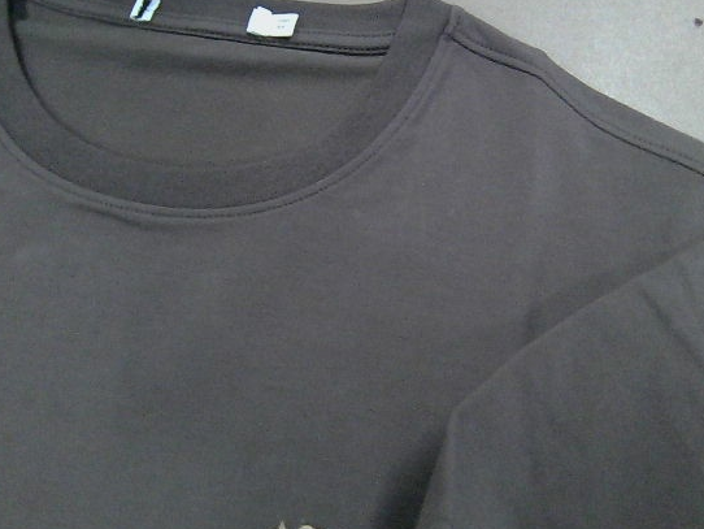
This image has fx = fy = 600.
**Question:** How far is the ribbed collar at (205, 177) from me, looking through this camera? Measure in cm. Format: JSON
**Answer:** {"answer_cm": 22.4}

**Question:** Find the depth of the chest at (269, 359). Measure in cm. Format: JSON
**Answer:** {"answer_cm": 20.3}

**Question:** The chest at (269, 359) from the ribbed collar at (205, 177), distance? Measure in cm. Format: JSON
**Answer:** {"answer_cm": 7.3}

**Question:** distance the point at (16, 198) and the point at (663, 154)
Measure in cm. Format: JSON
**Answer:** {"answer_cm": 24.1}

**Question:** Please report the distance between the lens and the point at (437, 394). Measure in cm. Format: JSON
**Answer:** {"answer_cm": 19.7}

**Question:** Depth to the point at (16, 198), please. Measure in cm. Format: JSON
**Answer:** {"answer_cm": 22.4}

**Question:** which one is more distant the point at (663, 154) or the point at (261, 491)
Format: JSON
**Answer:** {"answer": "point at (663, 154)"}

